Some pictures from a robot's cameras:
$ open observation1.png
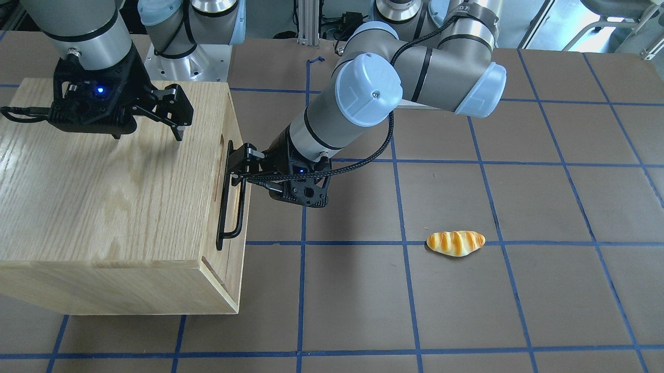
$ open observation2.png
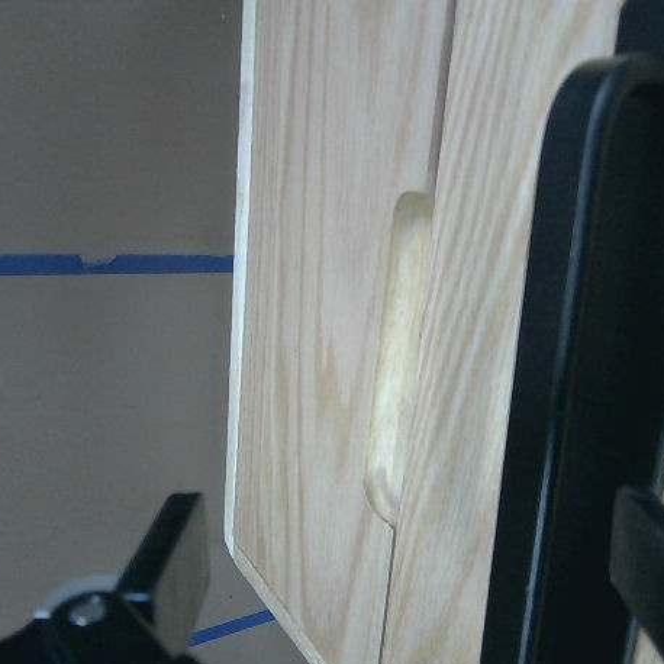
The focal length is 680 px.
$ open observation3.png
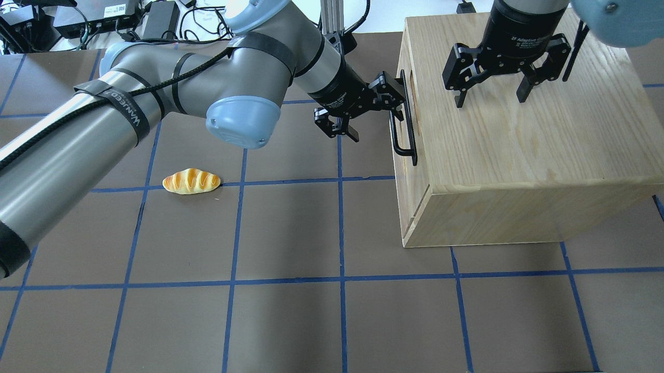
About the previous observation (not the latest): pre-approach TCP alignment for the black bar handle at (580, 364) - right 0.034 metres / up 0.038 metres
